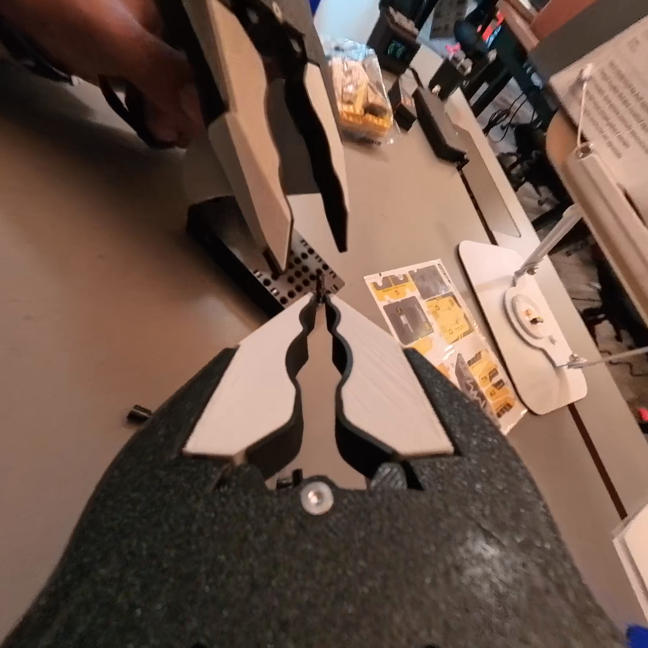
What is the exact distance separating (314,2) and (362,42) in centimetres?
19.0

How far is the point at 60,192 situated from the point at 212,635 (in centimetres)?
23.0

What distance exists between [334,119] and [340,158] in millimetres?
23

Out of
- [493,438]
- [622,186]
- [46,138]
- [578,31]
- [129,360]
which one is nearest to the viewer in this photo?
[493,438]

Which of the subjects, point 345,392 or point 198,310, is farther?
point 198,310

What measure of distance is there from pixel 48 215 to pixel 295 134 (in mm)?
151

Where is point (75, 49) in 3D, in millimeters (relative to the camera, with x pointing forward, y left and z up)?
(134, 121, 133)

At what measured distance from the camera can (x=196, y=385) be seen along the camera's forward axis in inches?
3.21

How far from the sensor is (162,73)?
12.7 centimetres

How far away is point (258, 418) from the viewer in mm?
72

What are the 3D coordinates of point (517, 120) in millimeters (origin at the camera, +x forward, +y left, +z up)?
(2088, -1466, 1542)

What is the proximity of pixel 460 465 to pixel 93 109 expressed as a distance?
0.302 metres

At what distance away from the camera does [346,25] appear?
474 millimetres

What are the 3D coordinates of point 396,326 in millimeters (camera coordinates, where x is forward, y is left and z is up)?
(257, -68, -3)

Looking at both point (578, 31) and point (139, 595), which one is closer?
point (139, 595)

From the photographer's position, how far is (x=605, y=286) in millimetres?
1596

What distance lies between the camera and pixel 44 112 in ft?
0.596

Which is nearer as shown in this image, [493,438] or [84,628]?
[84,628]

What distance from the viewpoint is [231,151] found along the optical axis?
11.1cm

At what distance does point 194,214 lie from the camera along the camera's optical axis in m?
0.179

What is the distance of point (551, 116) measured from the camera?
1.543 metres

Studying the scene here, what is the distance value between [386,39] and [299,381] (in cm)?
55.3

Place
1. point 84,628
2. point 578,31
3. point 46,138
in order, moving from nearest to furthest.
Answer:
point 84,628 → point 46,138 → point 578,31
